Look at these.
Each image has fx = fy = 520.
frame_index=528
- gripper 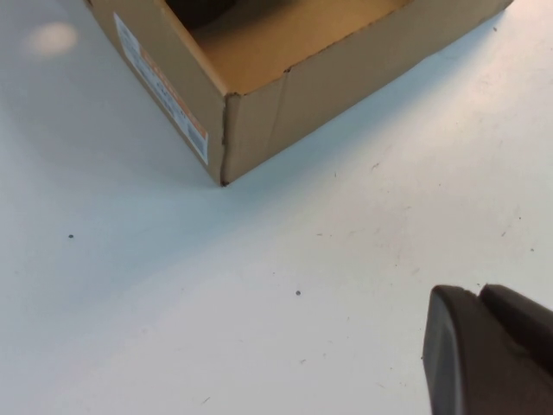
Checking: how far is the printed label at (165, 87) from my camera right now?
About 33.5 cm

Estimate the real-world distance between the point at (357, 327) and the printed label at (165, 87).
About 20.3 cm

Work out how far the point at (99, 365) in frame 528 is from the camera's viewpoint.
About 32.6 cm

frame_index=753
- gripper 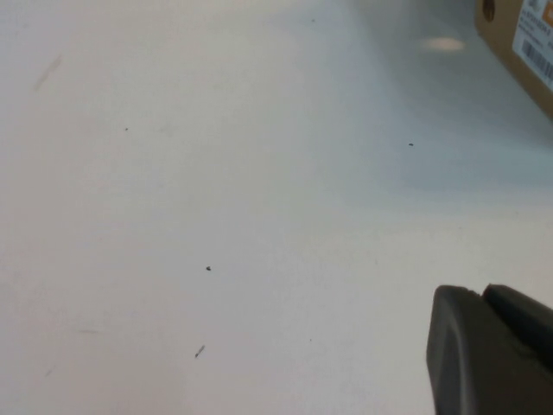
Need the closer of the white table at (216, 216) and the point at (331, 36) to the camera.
The white table at (216, 216)

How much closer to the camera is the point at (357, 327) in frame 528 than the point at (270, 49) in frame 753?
9.3 cm

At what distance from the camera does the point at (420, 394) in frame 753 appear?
About 21.9 cm

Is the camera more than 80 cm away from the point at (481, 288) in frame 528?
No

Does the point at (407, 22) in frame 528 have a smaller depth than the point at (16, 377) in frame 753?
No

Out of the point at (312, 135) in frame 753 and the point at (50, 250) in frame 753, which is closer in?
The point at (50, 250) in frame 753

